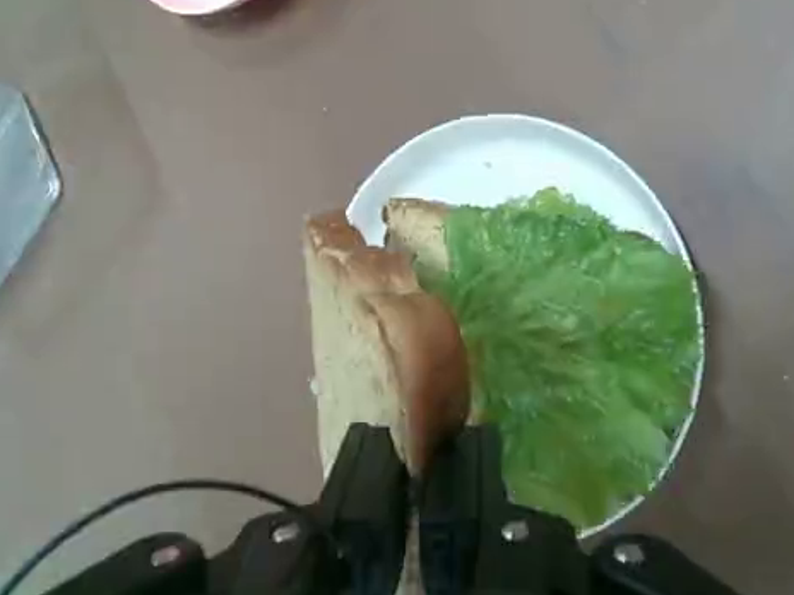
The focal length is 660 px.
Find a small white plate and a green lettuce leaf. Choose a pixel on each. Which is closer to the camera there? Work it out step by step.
Small white plate: at (473, 159), depth ≈ 30.3 cm
Green lettuce leaf: at (572, 305), depth ≈ 23.5 cm
Compare the depths: 23.5 < 30.3
Answer: green lettuce leaf
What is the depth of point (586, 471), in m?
0.230
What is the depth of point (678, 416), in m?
0.231
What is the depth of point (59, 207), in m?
0.503
